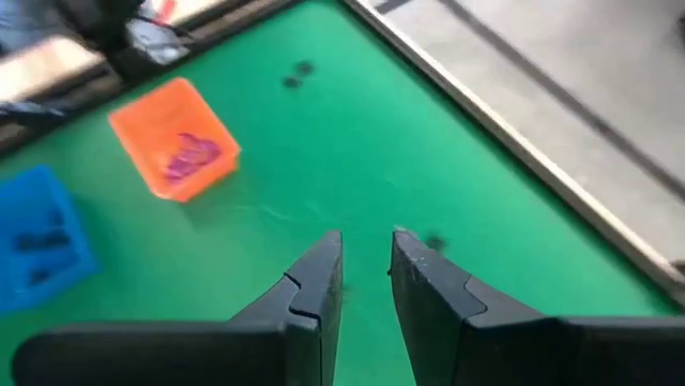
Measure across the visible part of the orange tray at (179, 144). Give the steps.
Physical span ≈ 15.3 cm
Edge pixels: (148, 94), (207, 187)
Span in pixels = √((207 - 148)² + (187 - 94)²) = 110 px
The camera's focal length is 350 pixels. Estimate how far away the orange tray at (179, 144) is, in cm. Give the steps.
Distance = focal length × physical span / span in pixels = 350 × 15.3 / 110 = 48.7 cm
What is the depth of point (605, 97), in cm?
160.5
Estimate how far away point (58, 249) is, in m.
0.442
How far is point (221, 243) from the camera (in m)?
0.453
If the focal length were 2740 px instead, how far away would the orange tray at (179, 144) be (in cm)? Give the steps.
Distance = focal length × physical span / span in pixels = 2740 × 15.3 / 110 = 381.1 cm
